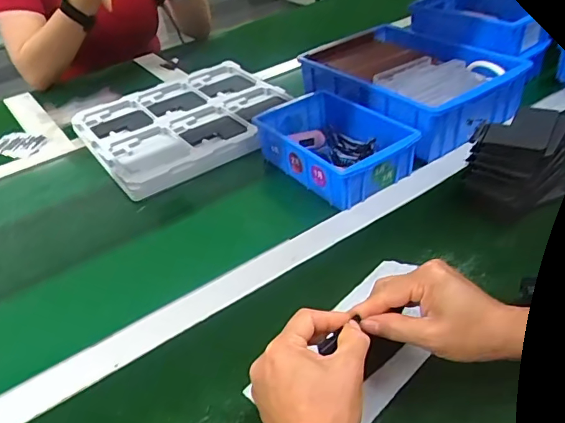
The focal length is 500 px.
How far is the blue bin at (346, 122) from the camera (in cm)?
71.0
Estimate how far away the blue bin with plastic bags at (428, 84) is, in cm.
81.1
